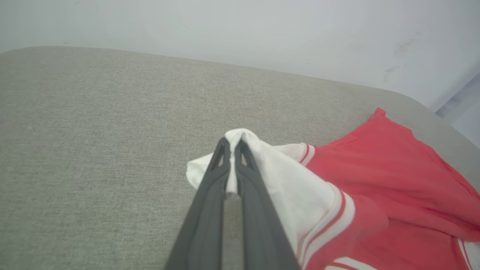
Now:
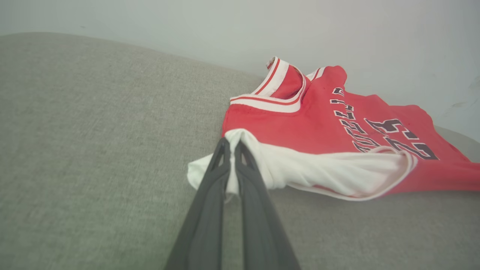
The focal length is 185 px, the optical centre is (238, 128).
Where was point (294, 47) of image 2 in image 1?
[235, 38]
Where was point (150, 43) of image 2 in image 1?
[119, 49]
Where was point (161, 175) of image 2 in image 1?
[119, 106]
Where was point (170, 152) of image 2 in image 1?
[126, 97]
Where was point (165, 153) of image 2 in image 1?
[122, 97]
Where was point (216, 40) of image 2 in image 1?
[172, 40]
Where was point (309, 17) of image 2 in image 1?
[240, 13]
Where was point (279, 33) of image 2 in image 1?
[220, 29]
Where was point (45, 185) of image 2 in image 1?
[53, 112]
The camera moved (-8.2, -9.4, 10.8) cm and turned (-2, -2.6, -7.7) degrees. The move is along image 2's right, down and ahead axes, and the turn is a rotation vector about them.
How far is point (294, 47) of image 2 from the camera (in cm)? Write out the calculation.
Same point in image 1: (235, 38)
Lens distortion: small
Without the rotation = (235, 38) rotated by (2, 2.6, 7.7) degrees = (256, 31)
Parallax in x = 256 - 294 = -38 px
Pixels from centre = 256 - 238 = 18 px
Depth = (focal length * move right - pixels from centre * move ahead) / parallax = (185 * (-8.2) - 18 * 10.8) / (-38) = (-1517 - 194.4) / (-38) = -1711.4 / (-38) = 45.0 cm
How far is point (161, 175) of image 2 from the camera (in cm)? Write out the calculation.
Same point in image 1: (119, 106)
Lens distortion: small
Without the rotation = (119, 106) rotated by (2, 2.6, 7.7) degrees = (134, 85)
Parallax in y = 85 - 175 = -90 px
Pixels from centre = 85 - 128 = -43 px
Depth = (focal length * move down - pixels from centre * move ahead) / parallax = (185 * (-9.4) - (-43) * 10.8) / (-90) = (-1739 - (-464.4)) / (-90) = -1274.6 / (-90) = 14.2 cm
